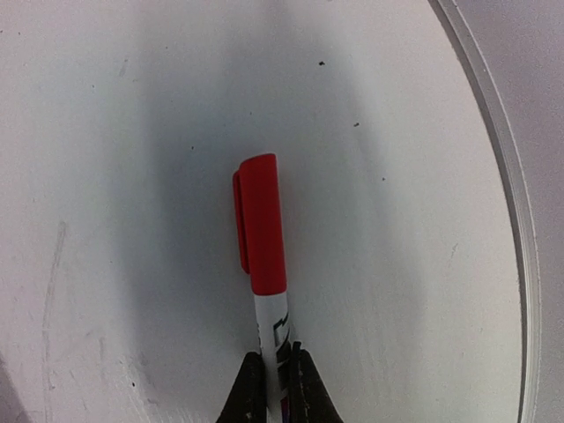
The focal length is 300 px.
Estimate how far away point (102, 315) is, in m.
0.098
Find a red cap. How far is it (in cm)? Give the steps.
Position in the image: (256, 180)
Edges: (253, 157), (265, 294)
Size in pixels = √((265 - 253)² + (294 - 157)²) = 138 px
Actual size ≈ 4.0 cm
Depth = focal length · actual size / size in pixels = 300 · 4.0 / 138 = 8.7 cm
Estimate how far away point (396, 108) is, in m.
0.101
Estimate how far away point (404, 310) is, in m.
0.098
